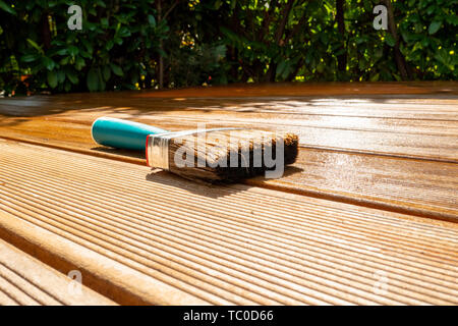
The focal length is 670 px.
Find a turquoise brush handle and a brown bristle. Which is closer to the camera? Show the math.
Turquoise brush handle: at (122, 133), depth ≈ 67.5 cm
Brown bristle: at (223, 151), depth ≈ 52.6 cm
Comparison: 52.6 < 67.5
Closer to the camera: brown bristle
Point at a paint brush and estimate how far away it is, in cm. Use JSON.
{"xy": [204, 150], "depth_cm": 52.7}
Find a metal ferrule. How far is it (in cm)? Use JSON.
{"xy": [163, 146], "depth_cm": 54.8}
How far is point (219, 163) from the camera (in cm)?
51.6
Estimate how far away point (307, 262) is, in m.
0.389
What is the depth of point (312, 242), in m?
0.412
